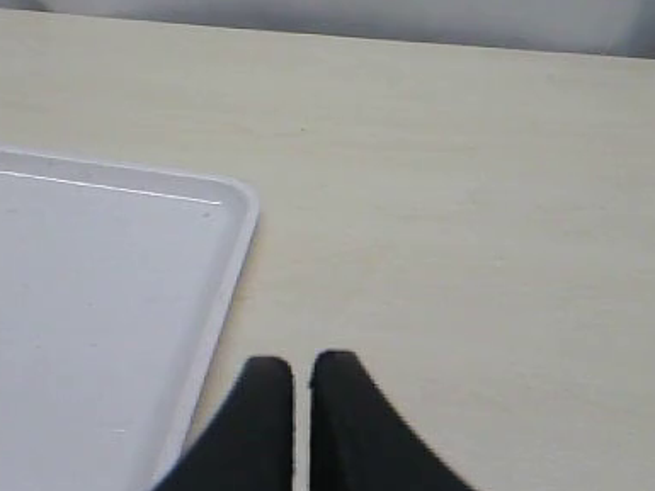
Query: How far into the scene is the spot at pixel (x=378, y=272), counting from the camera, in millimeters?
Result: I'd estimate 434 millimeters.
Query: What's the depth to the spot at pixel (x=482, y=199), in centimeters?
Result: Depth: 49.5 centimeters.
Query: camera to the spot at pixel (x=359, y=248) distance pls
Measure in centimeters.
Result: 45.0 centimeters from the camera.
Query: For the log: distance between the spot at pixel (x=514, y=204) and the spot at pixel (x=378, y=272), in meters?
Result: Just about 0.108 meters.
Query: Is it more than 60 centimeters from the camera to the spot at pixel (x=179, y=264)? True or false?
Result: false
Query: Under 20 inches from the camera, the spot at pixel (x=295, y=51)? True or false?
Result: false
